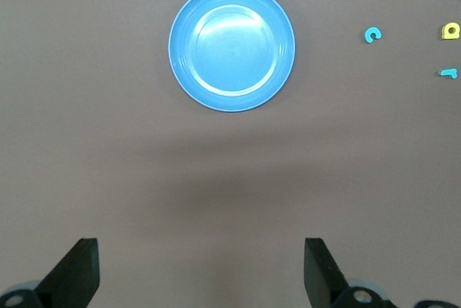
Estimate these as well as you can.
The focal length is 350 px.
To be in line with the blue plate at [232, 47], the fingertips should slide 2.2 cm right.
